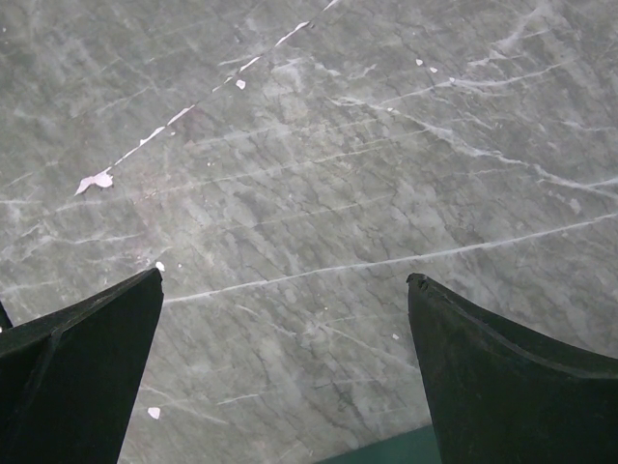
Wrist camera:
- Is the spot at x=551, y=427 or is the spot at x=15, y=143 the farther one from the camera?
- The spot at x=15, y=143
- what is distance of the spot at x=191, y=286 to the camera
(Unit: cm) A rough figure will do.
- 30 cm
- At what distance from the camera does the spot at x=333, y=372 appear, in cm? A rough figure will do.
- 28 cm
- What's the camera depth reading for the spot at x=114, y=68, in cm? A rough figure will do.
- 31 cm
